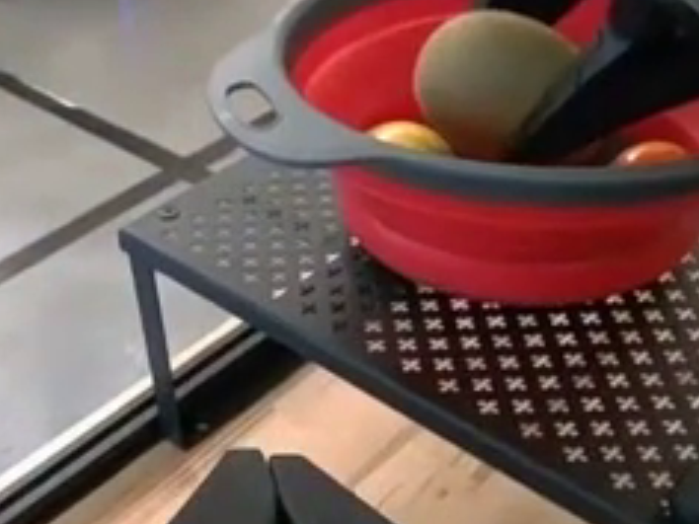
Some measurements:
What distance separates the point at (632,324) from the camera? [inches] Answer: 14.6 in
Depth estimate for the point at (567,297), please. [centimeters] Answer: 36.1 cm
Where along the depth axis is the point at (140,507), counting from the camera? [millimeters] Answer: 459 mm
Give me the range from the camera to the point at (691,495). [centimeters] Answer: 28.9 cm
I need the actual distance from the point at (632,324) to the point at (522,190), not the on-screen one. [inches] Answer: 3.7 in
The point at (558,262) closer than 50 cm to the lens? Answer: yes
